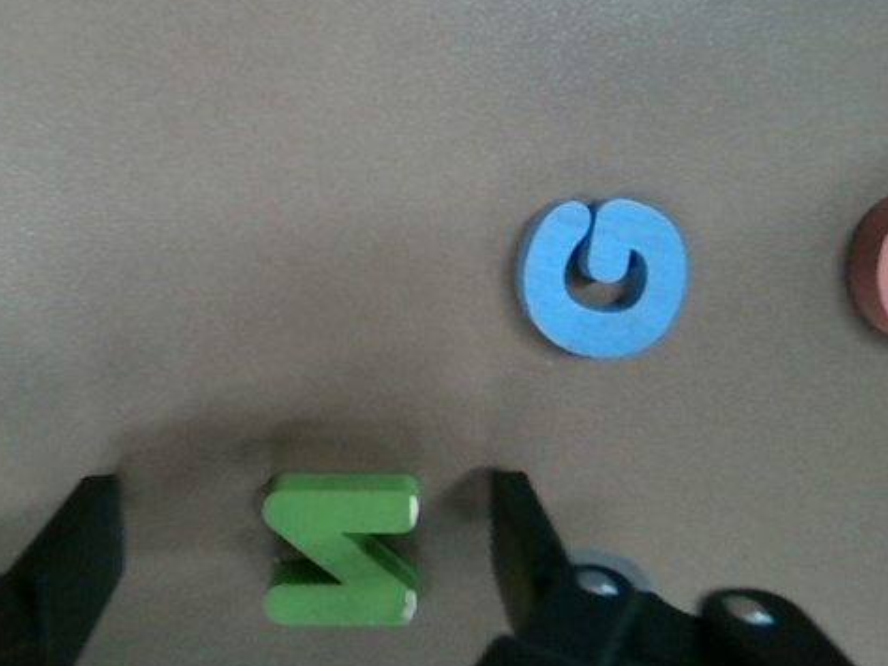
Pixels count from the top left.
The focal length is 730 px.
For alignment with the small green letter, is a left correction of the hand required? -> No
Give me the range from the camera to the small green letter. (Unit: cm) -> 15.0cm
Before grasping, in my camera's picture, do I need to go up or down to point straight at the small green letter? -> Down
